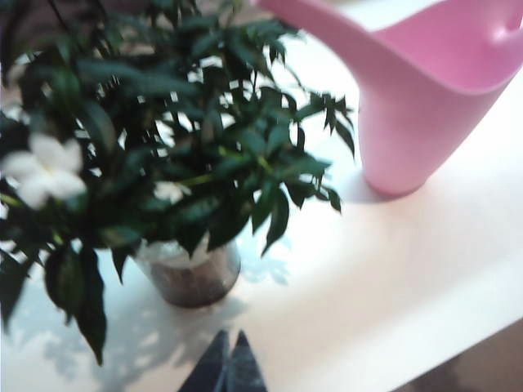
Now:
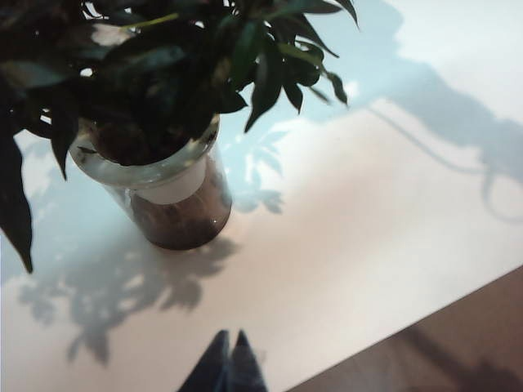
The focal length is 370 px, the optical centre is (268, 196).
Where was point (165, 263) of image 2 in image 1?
[179, 321]
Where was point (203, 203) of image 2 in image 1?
[215, 266]
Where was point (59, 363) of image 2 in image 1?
out of view
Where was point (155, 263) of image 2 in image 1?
[170, 321]
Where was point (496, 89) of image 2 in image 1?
[482, 157]
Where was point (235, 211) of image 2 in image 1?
[244, 271]
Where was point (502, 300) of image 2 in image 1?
[492, 360]
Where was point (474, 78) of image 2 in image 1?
[461, 147]
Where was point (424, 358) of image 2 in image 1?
out of view
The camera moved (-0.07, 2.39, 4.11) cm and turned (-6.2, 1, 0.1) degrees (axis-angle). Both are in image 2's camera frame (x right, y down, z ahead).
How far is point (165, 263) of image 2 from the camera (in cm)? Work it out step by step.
Match in image 1: (179, 321)
Lens distortion: small
Corrected for the turn = (179, 321) rotated by (6.2, -1, -0.1) degrees = (175, 278)
Shift in y = 278 - 263 = 15 px
Pixels from centre = 278 - 196 = 82 px
Depth = (focal length * move down - pixels from centre * move ahead) / shift = (370 * 2.39 - 82 * 4.11) / 15 = (884.3 - 337.02) / 15 = 547.28 / 15 = 36.5 cm
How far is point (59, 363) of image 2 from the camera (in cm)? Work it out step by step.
Match in image 1: out of view, so can't triangulate
Depth ≈ 32.6 cm
